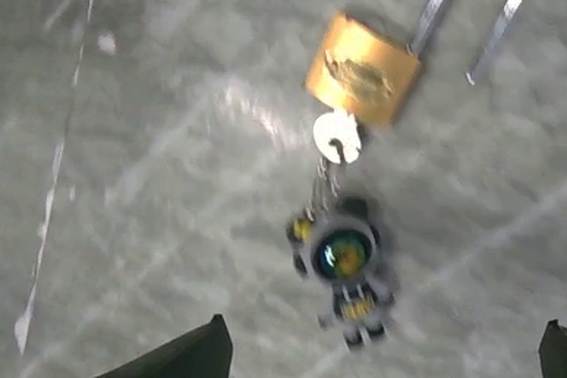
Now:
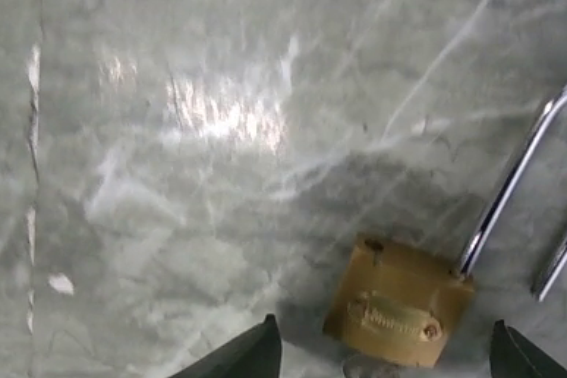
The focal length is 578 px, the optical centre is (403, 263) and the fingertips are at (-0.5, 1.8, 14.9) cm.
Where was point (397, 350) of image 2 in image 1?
[358, 107]
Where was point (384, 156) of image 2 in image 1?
out of view
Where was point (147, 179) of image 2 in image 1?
out of view
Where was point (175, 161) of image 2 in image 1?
out of view
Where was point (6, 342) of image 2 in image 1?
[53, 97]
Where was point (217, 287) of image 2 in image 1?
[227, 56]
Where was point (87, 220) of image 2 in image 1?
out of view
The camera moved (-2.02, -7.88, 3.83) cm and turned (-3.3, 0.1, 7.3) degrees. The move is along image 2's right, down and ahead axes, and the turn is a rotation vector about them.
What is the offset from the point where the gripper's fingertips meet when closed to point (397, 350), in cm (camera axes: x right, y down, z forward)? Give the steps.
In image 1: (358, 107)
Lens distortion: small
Corrected for the turn = (358, 107) rotated by (3.3, -0.1, -7.3) degrees = (334, 78)
Parallax in y = 78 − 350 = -272 px
Pixels from centre = 78 − 263 = -185 px
Depth = (focal length × move down − pixels from centre × move ahead) ÷ parallax = (578 × (-7.88) − (-185) × 3.83) ÷ (-272) = (-4554.64 − (-708.55)) ÷ (-272) = -3846.09 ÷ (-272) = 14.1 cm
Right of the camera = (x − centre x) × depth ÷ focal length = (397 − 403) × 14.1 ÷ 578 = -0.1 cm
Down from the camera = (y − centre y) × depth ÷ focal length = (350 − 263) × 14.1 ÷ 578 = 2.1 cm
Offset = (right, down, depth) − fingertips = (-0.1, 2.1, 14.1) − (-0.5, 1.8, 14.9) = (0.4, 0.3, -0.8) cm
If I closed now, would that point be between the fingertips? yes
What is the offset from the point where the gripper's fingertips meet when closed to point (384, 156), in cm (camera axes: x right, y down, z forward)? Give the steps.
In image 1: out of view, so can't triangulate
Estimated depth ≈ 12.9 cm
Right of the camera = (x − centre x) × depth ÷ focal length = (384 − 403) × 12.9 ÷ 578 = -0.4 cm
Down from the camera = (y − centre y) × depth ÷ focal length = (156 − 263) × 12.9 ÷ 578 = -2.4 cm
Offset = (right, down, depth) − fingertips = (-0.4, -2.4, 12.9) − (-0.5, 1.8, 14.9) = (0.1, -4.2, -2.0) cm
If I closed now, would that point be between the fingertips? no
